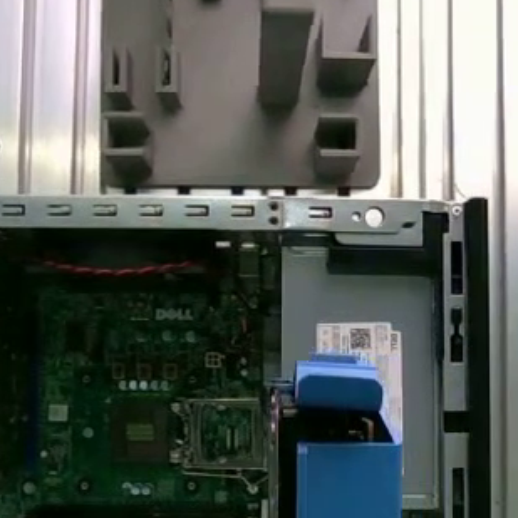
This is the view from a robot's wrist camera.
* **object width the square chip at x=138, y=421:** 40 mm
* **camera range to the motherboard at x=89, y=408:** 465 mm
